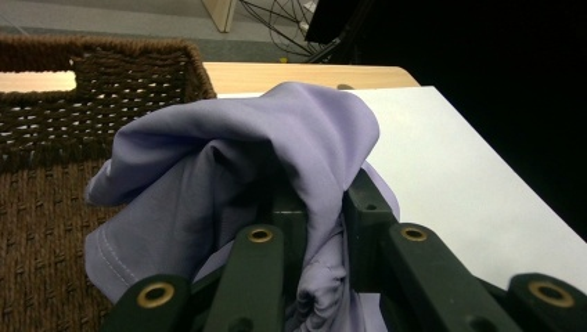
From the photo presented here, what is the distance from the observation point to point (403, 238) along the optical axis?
7.0 centimetres

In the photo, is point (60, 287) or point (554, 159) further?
point (554, 159)

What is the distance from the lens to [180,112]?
0.309 feet

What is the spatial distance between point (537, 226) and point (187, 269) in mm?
594

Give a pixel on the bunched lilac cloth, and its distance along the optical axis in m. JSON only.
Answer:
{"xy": [236, 172], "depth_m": 0.097}

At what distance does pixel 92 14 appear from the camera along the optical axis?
4.662 feet

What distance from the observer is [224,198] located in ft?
0.342

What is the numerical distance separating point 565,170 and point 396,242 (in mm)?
1222

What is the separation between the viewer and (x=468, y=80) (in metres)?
1.130

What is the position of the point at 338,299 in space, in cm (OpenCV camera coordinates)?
(1.2, 3.5, 7.9)

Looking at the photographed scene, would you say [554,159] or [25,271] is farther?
[554,159]

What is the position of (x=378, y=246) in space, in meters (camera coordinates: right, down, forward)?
(0.022, 0.021, 0.079)

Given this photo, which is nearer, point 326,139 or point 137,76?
point 326,139

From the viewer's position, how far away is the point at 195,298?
0.063m

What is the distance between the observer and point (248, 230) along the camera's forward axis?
0.243 feet

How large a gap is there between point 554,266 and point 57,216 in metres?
0.632

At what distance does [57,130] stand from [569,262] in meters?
0.697

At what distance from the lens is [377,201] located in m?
0.084
